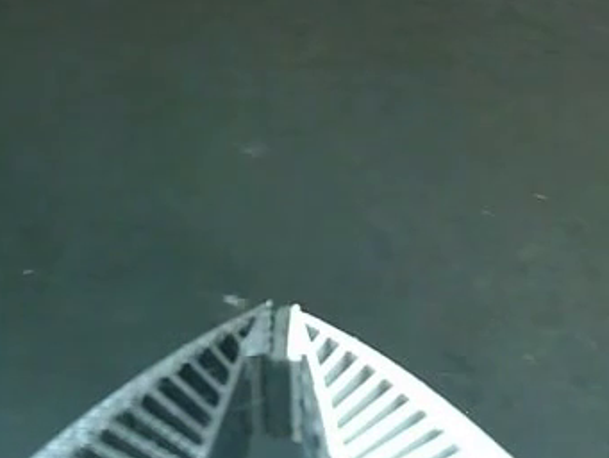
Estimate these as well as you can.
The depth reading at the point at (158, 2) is 310 mm.
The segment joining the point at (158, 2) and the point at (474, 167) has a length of 135 mm.
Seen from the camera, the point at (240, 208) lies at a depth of 286 mm.
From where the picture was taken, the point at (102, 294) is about 273 mm away.
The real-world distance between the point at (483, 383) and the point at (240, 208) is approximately 104 mm.
